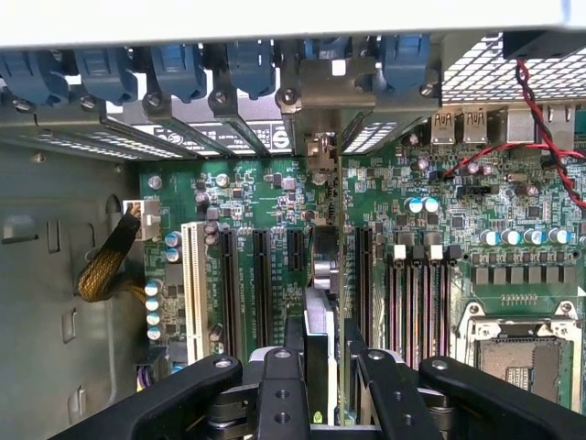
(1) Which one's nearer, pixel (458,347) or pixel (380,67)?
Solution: Out of pixel (458,347) and pixel (380,67), closest to the camera is pixel (380,67).
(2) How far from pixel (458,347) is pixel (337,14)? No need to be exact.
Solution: From pixel (337,14) to pixel (458,347) it is 21 cm.
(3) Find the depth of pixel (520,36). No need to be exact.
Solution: From the viewpoint of this photo, pixel (520,36) is 8 cm away.
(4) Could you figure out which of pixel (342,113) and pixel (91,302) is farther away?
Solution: In this photo, of pixel (342,113) and pixel (91,302), the more distant one is pixel (91,302).
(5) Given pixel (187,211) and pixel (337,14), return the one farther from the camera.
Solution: Depth comparison of pixel (187,211) and pixel (337,14): the farther is pixel (187,211).
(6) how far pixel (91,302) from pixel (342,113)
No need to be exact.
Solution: Between pixel (91,302) and pixel (342,113), the distance is 14 cm.
